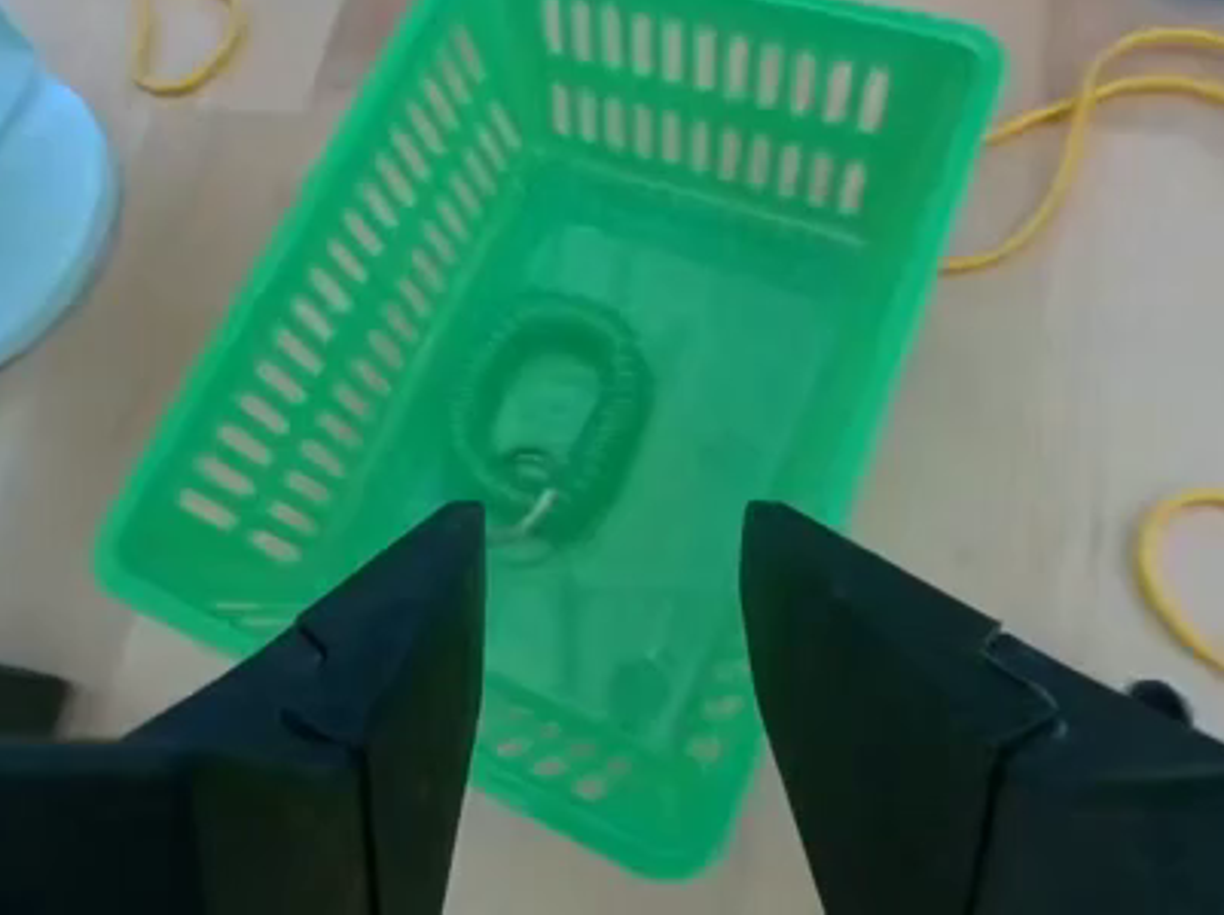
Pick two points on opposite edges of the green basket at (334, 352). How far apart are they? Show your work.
True span ≈ 11.3 cm
Edges: (304, 186), (860, 480)
Span in pixels = √((860 − 304)² + (480 − 186)²) = 629 px
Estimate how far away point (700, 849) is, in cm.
13.1
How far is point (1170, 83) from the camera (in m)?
0.227
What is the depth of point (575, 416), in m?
0.217
